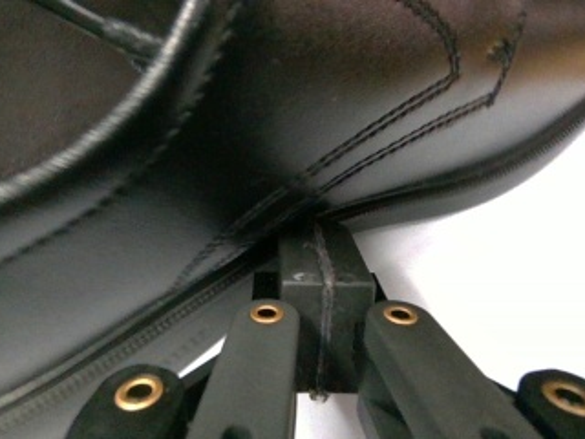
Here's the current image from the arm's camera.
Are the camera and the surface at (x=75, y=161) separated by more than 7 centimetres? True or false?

false

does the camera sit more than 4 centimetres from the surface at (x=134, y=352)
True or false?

true

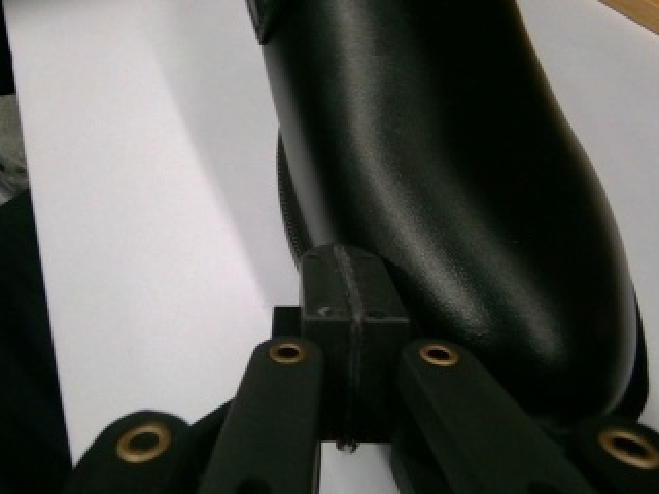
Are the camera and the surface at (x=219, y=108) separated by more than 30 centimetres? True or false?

false

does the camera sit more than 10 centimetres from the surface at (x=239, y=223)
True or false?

true

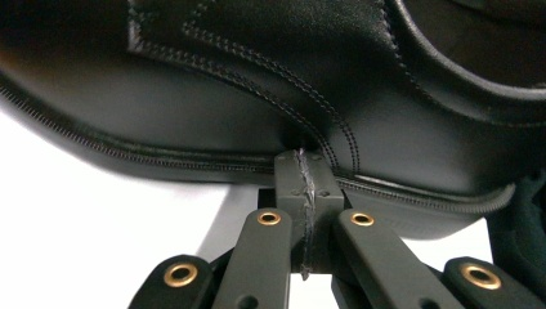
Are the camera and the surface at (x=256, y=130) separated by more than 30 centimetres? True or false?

false

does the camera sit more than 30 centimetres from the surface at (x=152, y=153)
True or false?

false

